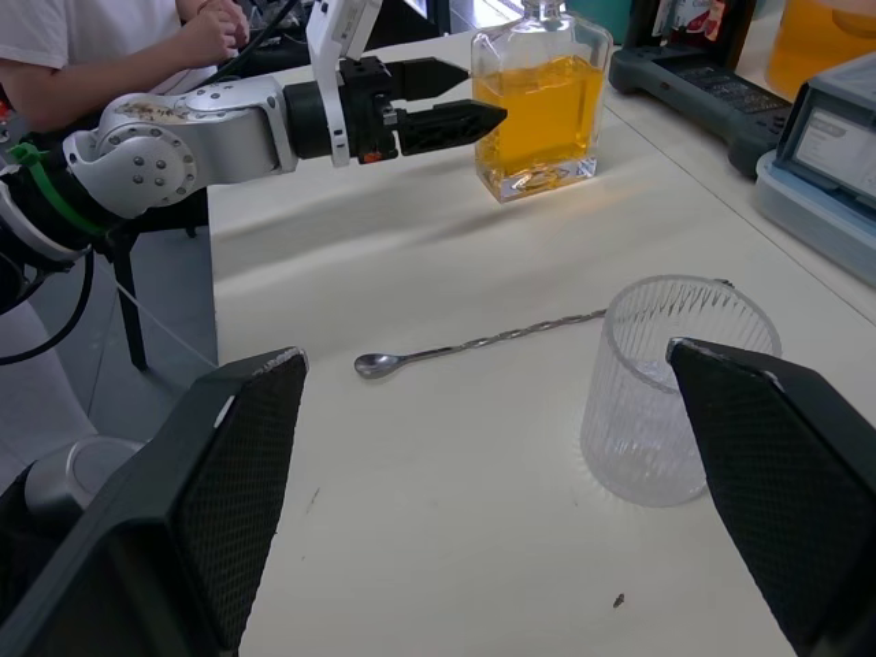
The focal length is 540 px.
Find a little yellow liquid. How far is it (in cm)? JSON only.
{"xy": [539, 147], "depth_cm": 41.2}
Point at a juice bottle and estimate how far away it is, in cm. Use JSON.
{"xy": [537, 65], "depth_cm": 37.5}
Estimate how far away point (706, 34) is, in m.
0.522
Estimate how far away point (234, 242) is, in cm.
42.2
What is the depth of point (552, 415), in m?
0.301
